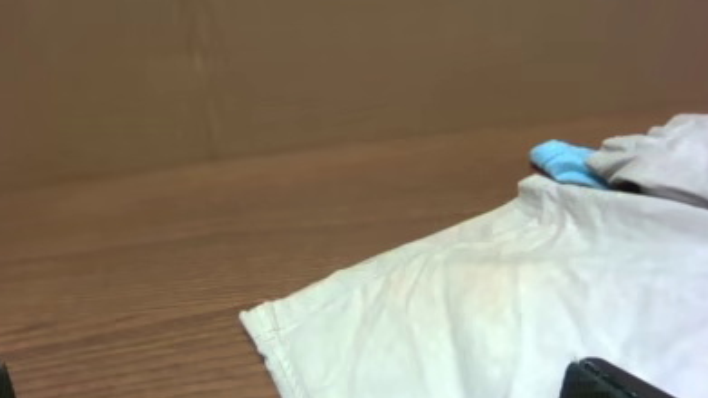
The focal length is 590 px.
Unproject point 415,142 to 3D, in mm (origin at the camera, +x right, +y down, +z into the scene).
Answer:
(62, -59, 618)

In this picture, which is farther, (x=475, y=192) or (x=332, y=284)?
(x=475, y=192)

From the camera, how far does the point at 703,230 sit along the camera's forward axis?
0.350m

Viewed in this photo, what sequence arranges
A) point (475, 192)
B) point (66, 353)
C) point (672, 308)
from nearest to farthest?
point (672, 308) → point (66, 353) → point (475, 192)

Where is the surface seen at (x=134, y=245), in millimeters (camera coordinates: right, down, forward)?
(-189, 40, 491)

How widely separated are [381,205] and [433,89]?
16.6cm

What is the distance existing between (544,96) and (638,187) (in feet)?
0.753

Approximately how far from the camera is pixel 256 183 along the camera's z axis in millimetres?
574

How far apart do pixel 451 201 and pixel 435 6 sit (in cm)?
19.9

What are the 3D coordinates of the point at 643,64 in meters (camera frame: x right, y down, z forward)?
(0.289, -0.137, 0.620)

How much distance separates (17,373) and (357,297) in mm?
227

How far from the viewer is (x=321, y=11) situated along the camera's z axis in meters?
0.562

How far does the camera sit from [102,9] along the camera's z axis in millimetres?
538

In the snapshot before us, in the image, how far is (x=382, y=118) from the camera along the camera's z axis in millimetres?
623

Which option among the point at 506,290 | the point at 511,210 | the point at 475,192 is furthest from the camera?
the point at 475,192

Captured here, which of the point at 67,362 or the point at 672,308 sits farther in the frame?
the point at 67,362

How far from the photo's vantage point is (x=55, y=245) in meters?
0.503

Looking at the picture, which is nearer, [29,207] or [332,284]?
[332,284]

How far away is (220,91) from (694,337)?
453 mm

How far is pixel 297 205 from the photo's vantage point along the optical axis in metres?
0.525

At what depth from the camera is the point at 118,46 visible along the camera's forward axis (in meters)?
0.556

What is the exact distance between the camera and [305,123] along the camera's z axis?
61.7cm

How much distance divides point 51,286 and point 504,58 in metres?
0.471
